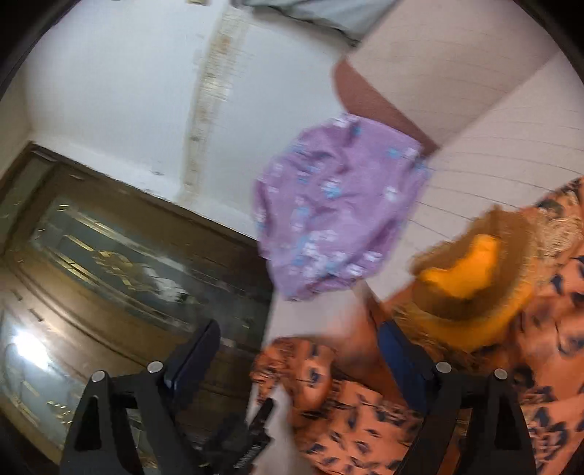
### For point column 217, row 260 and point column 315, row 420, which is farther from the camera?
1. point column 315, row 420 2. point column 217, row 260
2.

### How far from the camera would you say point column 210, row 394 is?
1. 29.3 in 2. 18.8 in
1.

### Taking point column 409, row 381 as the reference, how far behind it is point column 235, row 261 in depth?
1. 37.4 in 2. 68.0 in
1.

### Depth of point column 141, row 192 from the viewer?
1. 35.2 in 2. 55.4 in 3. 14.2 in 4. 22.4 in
1.

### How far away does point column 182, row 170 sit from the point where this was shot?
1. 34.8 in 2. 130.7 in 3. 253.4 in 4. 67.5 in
1.

